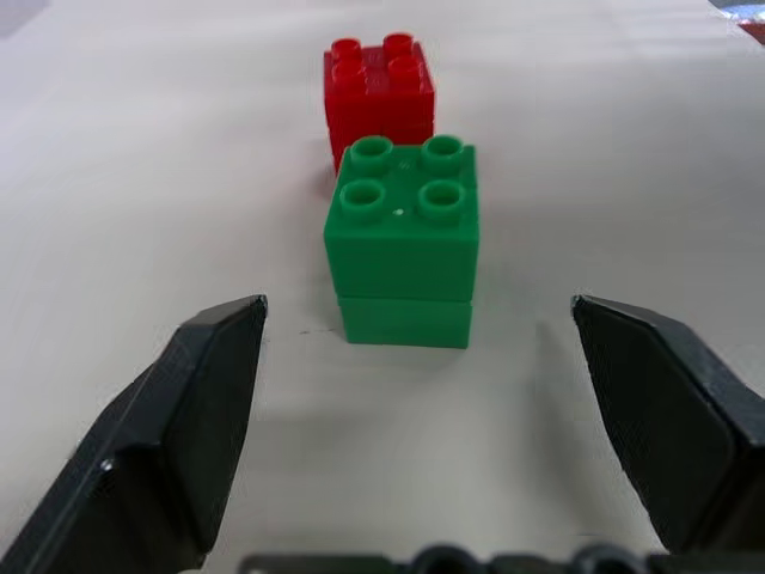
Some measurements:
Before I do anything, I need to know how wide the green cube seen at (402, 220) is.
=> 2.9cm
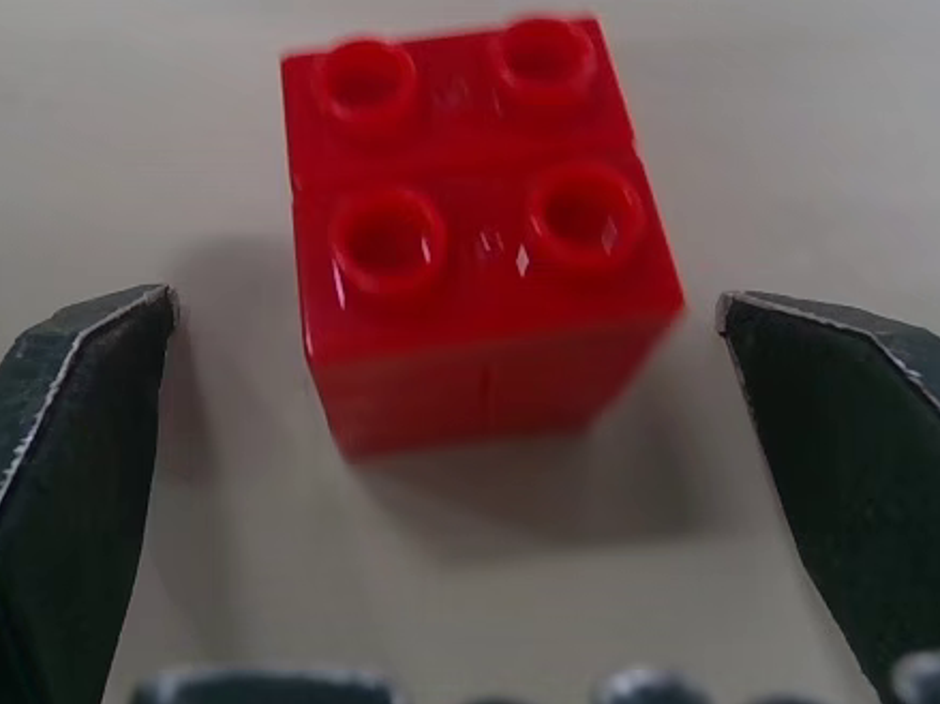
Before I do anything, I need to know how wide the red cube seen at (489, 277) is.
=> 3.4cm
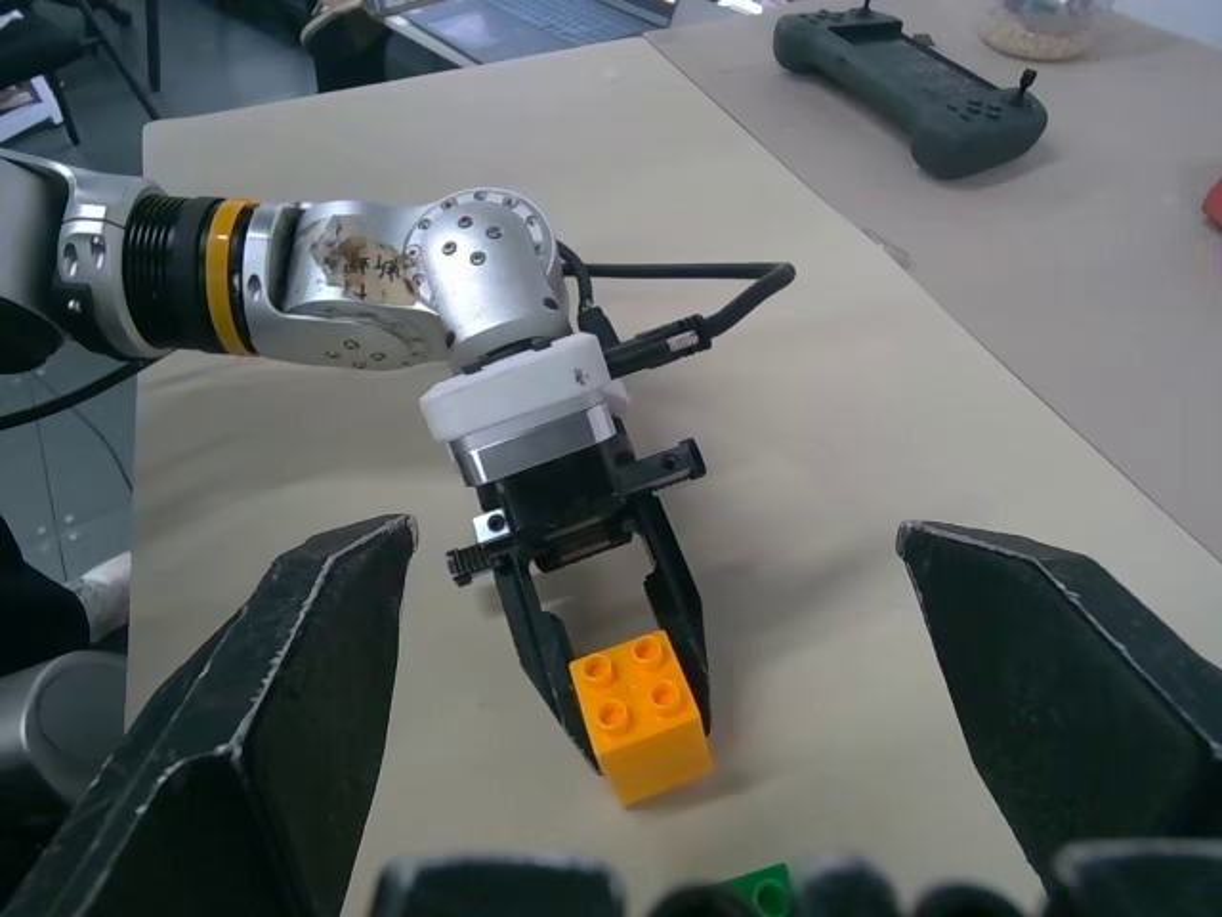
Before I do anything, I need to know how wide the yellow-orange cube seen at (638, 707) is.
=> 2.9cm
